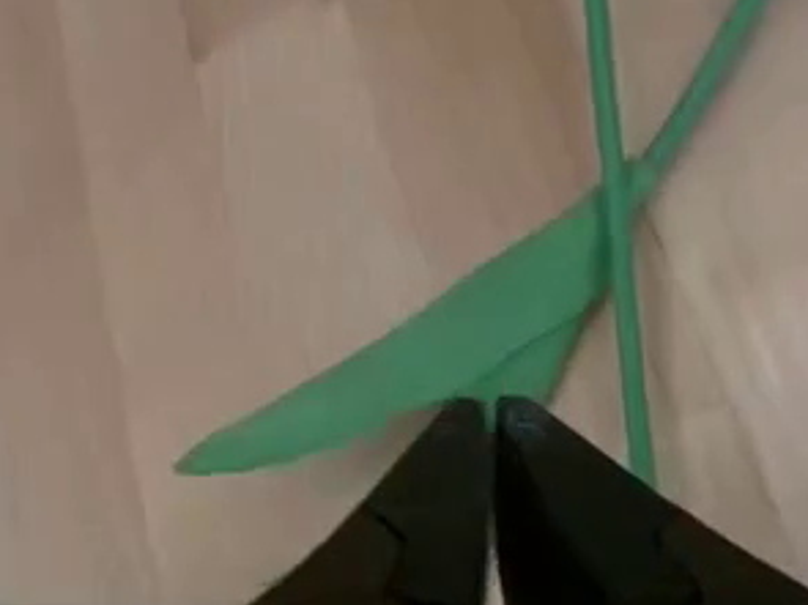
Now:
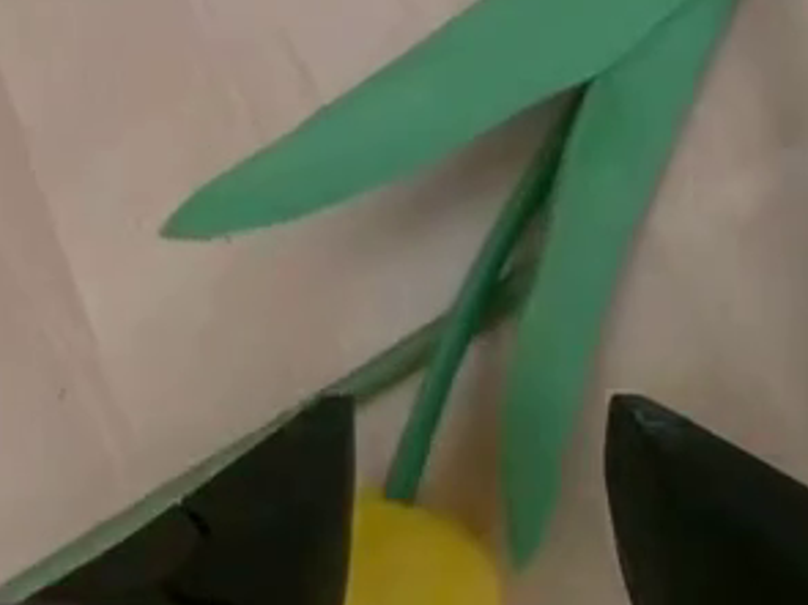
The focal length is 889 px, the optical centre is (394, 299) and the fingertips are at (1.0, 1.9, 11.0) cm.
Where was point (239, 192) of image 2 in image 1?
[234, 442]
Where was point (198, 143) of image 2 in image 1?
[220, 403]
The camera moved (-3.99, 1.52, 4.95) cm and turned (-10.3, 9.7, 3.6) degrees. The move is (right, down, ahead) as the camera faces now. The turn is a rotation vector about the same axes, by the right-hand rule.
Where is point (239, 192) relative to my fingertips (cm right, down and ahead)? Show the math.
In image 1: (234, 442)
Lens distortion: small
With the camera's turn undone = (234, 442) rotated by (10.3, -9.7, -3.6) degrees = (80, 298)
Parallax in x = 80 - 239 = -159 px
Pixels from centre = 80 - 394 = -314 px
Depth = (focal length * move right - pixels from centre * move ahead) / parallax = (889 * (-3.99) - (-314) * 4.95) / (-159) = (-3547.11 - (-1554.3)) / (-159) = -1992.81 / (-159) = 12.5 cm
Right of the camera = (x - centre x) * depth / focal length = (239 - 394) * 12.5 / 889 = -2.2 cm
Down from the camera = (y - centre y) * depth / focal length = (192 - 299) * 12.5 / 889 = -1.5 cm
Offset = (right, down, depth) - fingertips = (-2.2, -1.5, 12.5) - (1.0, 1.9, 11.0) = (-3.2, -3.4, 1.5) cm
Would closing now pinch that exact spot? no
